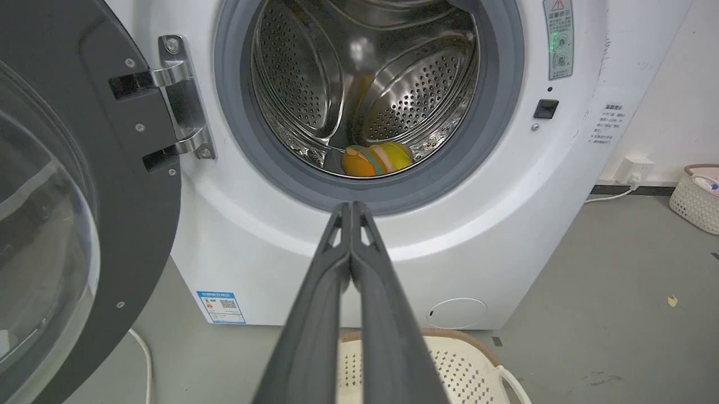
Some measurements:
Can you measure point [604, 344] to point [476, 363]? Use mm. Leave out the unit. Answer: 382
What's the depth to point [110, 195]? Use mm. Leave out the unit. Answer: 252
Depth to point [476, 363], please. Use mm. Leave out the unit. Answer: 423
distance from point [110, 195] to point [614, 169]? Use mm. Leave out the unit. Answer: 1350
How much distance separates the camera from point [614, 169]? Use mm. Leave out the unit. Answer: 946
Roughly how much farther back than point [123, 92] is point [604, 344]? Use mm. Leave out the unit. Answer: 315
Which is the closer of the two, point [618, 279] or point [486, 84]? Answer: point [486, 84]
